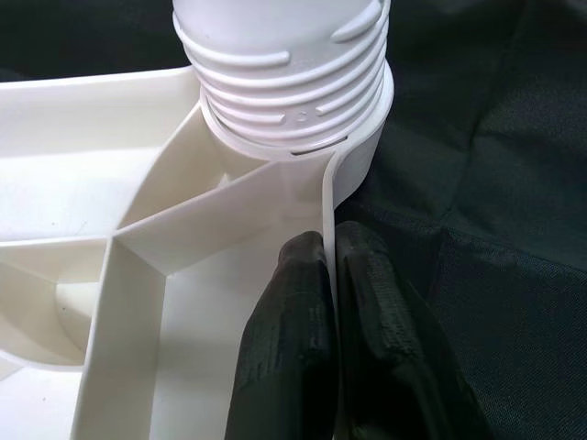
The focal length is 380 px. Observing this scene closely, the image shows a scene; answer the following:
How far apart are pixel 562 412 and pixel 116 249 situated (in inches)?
5.38

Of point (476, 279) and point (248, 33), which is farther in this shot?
point (476, 279)

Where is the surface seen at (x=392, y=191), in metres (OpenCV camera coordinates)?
(0.035, -0.010, 0.139)

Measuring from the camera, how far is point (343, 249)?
0.253 ft

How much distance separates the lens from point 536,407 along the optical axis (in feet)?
0.338

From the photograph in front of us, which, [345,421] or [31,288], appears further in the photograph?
[31,288]

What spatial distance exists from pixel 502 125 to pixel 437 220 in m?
0.051

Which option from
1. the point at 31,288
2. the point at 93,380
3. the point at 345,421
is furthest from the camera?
the point at 31,288

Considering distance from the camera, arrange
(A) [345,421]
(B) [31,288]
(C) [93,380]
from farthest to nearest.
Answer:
(B) [31,288] > (C) [93,380] > (A) [345,421]

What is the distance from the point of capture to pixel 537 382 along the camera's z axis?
0.347 ft

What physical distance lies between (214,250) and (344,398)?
0.082 metres

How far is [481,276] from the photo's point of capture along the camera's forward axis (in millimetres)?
122

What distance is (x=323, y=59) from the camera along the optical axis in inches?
3.32

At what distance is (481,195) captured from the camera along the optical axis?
135 millimetres

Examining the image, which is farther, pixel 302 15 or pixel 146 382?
pixel 146 382

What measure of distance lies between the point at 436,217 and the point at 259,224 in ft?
0.206

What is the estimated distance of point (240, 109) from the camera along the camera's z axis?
0.098m

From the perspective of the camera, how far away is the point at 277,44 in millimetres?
82

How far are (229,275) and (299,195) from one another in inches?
1.56

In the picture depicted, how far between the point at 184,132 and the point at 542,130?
13.5cm

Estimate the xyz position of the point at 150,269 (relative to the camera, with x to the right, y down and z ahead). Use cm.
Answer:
(-5.2, 1.8, 13.3)

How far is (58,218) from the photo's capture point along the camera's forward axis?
0.168m

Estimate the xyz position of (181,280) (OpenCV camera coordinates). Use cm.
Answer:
(-4.3, 2.3, 14.0)
